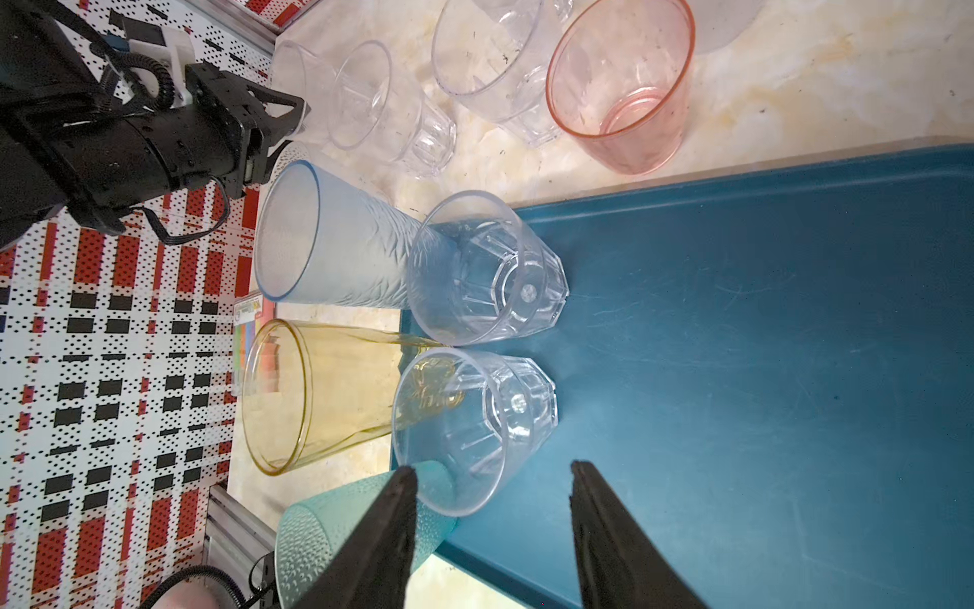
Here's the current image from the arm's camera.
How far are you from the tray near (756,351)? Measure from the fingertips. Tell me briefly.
Roughly 0.181 m.
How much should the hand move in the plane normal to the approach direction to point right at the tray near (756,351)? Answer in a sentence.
Move 0.149 m to the right and 0.023 m down.
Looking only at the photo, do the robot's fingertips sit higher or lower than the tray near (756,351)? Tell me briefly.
The robot's fingertips are lower in the photo.
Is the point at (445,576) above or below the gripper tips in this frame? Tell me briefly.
The point at (445,576) appears below the gripper tips in the frame.
